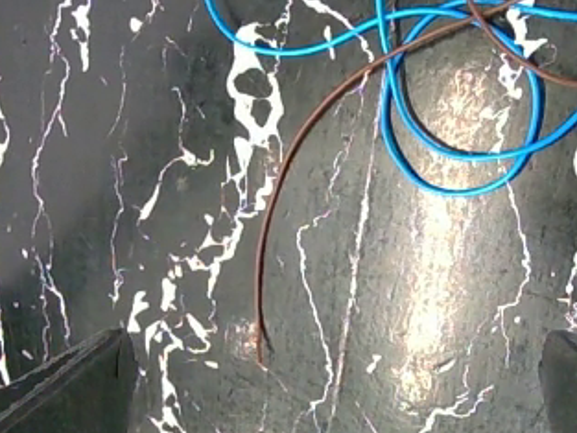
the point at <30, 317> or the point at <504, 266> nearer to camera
The point at <504, 266>
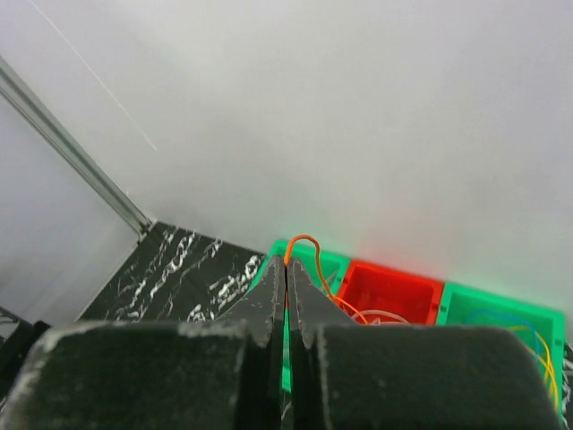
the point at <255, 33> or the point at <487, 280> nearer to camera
The point at <255, 33>
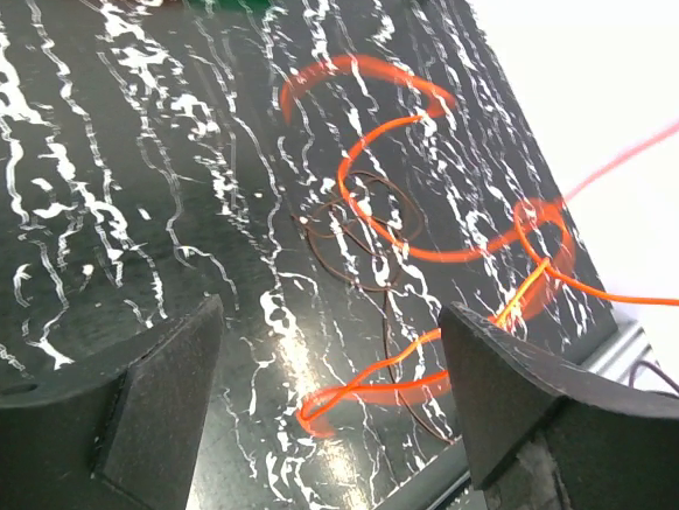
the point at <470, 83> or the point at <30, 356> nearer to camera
The point at <30, 356>
